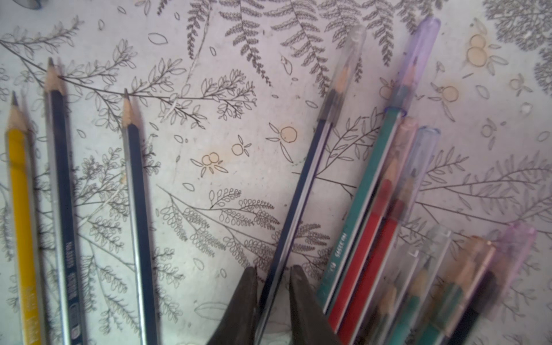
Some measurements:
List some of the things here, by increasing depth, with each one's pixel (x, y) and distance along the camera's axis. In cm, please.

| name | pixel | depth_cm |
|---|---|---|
| teal pencil | [401, 330] | 9.1 |
| black pencil | [72, 327] | 9.2 |
| teal pencil | [432, 333] | 9.3 |
| red pencil | [352, 321] | 9.4 |
| black pencil | [138, 217] | 9.4 |
| black pencil | [489, 286] | 9.7 |
| clear plastic pencil cap | [398, 269] | 9.9 |
| dark blue pencil | [331, 107] | 10.1 |
| clear plastic pencil cap | [333, 104] | 10.2 |
| purple plastic pencil cap | [419, 51] | 10.4 |

